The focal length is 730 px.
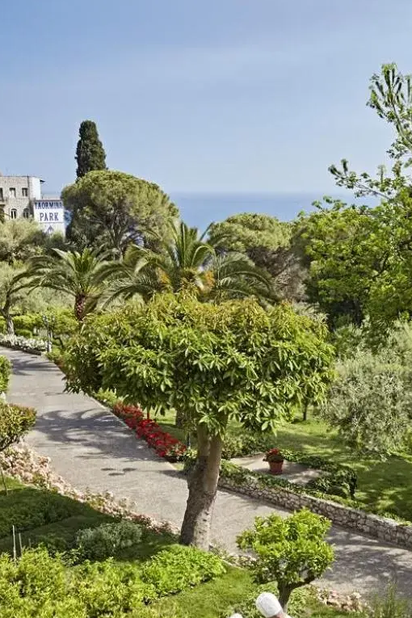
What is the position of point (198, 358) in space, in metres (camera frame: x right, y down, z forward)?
(-0.12, 0.85, 12.47)

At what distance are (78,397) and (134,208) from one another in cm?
3950

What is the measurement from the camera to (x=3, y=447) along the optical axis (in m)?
17.0

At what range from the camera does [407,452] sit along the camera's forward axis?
2419 cm

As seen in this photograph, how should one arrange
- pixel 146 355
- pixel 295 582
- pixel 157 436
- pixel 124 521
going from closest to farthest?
pixel 295 582, pixel 146 355, pixel 124 521, pixel 157 436

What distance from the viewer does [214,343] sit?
42.0ft

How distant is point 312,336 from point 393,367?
16.1 feet

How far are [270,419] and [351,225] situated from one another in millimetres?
17420

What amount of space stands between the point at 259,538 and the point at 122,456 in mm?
11300

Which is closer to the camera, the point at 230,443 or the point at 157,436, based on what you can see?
the point at 230,443

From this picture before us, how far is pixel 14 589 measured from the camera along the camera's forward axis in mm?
7224

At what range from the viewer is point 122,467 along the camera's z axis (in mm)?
20373

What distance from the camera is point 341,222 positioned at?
28.2m

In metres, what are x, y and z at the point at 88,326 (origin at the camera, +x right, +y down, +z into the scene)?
(-2.09, 0.35, 13.57)

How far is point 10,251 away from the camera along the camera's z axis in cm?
6134

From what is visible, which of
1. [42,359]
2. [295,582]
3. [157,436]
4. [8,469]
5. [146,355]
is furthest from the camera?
[42,359]

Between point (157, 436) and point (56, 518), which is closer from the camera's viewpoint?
point (56, 518)

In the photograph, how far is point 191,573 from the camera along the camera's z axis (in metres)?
12.2

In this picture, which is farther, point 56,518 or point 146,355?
point 56,518

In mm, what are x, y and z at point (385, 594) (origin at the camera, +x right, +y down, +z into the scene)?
(3172, 5059, 12359)

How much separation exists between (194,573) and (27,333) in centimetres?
3566

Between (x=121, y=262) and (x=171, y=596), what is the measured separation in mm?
23718

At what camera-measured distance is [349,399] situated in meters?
17.5
